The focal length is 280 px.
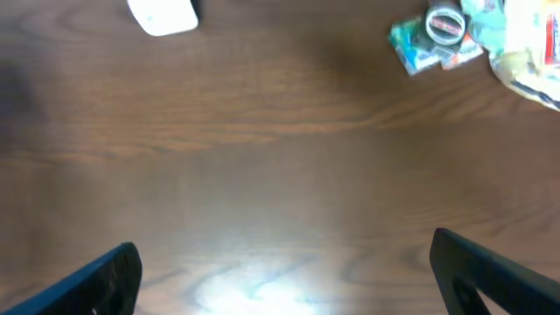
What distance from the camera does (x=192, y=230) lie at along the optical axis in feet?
1.424

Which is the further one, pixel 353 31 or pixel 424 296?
pixel 353 31

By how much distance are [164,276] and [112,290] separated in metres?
0.397

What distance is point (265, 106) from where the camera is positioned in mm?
449

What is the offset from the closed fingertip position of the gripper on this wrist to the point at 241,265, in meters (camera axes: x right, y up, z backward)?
(-0.053, -0.129, -0.331)

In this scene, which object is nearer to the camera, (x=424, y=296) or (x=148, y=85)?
(x=424, y=296)

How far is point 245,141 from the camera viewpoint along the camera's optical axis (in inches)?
17.51

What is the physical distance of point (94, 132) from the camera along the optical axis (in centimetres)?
45.7

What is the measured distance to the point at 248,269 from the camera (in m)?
0.424

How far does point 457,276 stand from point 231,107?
1.333 ft

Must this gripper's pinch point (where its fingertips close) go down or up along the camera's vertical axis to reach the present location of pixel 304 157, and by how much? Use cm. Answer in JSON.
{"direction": "up", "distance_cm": 3.4}

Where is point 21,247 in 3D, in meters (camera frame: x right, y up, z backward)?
(-0.404, -0.143, -0.444)

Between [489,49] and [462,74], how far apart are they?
48 millimetres

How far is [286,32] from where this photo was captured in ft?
1.511

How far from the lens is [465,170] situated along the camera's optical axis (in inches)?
16.71

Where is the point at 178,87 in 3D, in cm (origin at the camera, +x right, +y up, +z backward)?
(-15.9, 11.2, -45.9)

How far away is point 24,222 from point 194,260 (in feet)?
0.924

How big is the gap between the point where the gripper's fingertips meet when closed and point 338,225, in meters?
0.349

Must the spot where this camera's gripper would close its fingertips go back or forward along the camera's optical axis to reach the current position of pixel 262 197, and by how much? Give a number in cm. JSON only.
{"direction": "forward", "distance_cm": 34.0}

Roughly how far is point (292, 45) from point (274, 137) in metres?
0.155

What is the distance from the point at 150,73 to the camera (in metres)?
0.464

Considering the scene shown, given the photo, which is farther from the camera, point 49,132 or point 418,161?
point 49,132

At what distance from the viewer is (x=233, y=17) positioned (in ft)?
1.534

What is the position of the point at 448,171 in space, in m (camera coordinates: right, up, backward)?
(0.258, -0.024, -0.425)

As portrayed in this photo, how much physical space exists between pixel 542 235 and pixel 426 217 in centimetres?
16.5
